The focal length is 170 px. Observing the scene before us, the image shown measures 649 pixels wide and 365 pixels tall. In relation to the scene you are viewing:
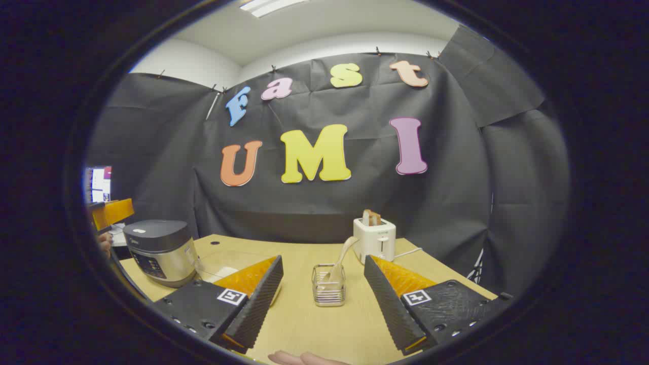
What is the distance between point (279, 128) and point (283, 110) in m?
0.13

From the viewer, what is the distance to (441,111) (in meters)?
0.57

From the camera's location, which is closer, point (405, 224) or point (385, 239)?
point (385, 239)

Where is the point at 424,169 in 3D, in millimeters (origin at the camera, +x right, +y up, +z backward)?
(453, 145, -633)

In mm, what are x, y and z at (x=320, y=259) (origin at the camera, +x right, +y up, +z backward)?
(-6, -268, -604)

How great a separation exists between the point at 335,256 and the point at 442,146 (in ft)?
2.43

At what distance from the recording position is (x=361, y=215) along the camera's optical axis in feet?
2.42

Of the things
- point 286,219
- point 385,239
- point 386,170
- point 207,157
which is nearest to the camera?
point 385,239

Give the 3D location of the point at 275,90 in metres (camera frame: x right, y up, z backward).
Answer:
(-0.305, 0.799, -0.857)

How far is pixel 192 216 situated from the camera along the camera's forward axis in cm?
86.1

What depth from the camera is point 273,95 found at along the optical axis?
2.821ft

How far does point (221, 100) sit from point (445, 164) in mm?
1614

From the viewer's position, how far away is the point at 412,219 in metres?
0.70

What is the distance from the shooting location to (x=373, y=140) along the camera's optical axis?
69.7cm

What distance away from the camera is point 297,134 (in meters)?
0.80

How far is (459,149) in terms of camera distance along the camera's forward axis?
0.56m

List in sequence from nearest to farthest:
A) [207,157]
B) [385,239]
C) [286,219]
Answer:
[385,239], [286,219], [207,157]

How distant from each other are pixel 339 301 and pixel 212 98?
1687 millimetres

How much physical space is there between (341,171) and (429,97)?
66.5 cm

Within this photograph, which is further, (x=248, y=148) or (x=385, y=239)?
(x=248, y=148)

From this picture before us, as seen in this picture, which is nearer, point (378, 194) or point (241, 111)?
point (378, 194)

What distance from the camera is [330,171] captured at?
760 millimetres

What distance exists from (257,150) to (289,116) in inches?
11.20
